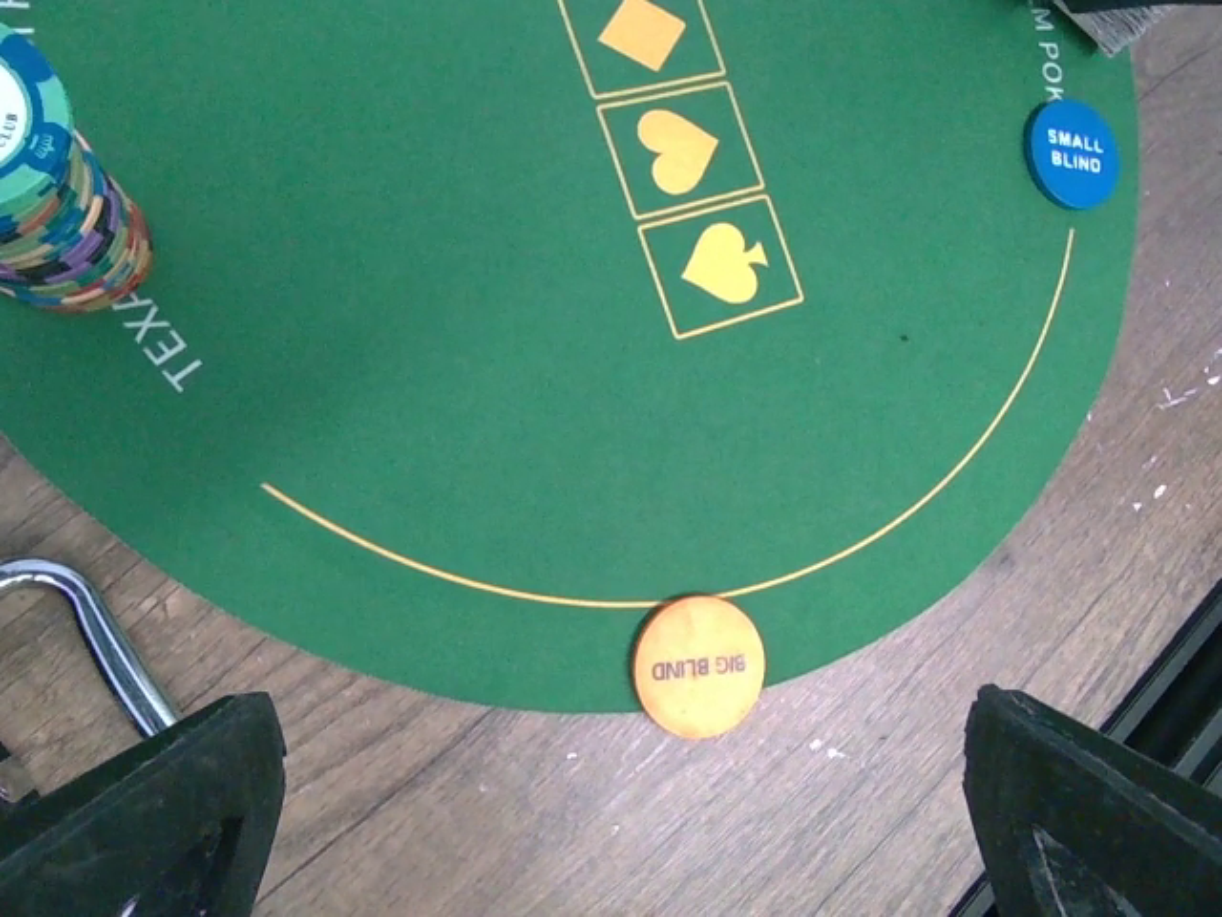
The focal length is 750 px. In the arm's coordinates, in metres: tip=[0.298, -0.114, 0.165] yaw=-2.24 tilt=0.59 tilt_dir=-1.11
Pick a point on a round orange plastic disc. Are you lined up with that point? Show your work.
Round orange plastic disc: pixel (697, 663)
Where the gripper would land: (493, 617)
Error right in the picture ≈ 0.070 m
Error up in the picture ≈ -0.019 m
Picture right, in the arm's axes = (cos(yaw), sin(yaw)) = (cos(-2.24), sin(-2.24)) = (-0.620, -0.784)
Picture up, in the arm's axes = (-sin(yaw), cos(yaw)) = (0.784, -0.620)
Move = error right × picture right + error up × picture up = 0.070 × (-0.620, -0.784) + (-0.019) × (0.784, -0.620) = (-0.058, -0.043) m
New position = tip + move = (0.298, -0.114) + (-0.058, -0.043) = (0.240, -0.157) m
Distance to move = √((-0.058)² + (-0.043)²) = 0.072 m
Lined up (within 0.02 m)? 0.072 ≥ 0.02, so no
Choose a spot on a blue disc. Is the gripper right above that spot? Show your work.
Blue disc: pixel (1072, 142)
Where the gripper would land: (493, 617)
Error right in the picture ≈ 0.251 m
Error up in the picture ≈ 0.196 m
Picture right, in the arm's axes = (cos(yaw), sin(yaw)) = (cos(-2.24), sin(-2.24)) = (-0.620, -0.784)
Picture up, in the arm's axes = (-sin(yaw), cos(yaw)) = (0.784, -0.620)
Move = error right × picture right + error up × picture up = 0.251 × (-0.620, -0.784) + 0.196 × (0.784, -0.620) = (-0.002, -0.318) m
New position = tip + move = (0.298, -0.114) + (-0.002, -0.318) = (0.296, -0.432) m
Distance to move = √((-0.002)² + (-0.318)²) = 0.318 m
Lined up (within 0.02 m)? 0.318 ≥ 0.02, so no
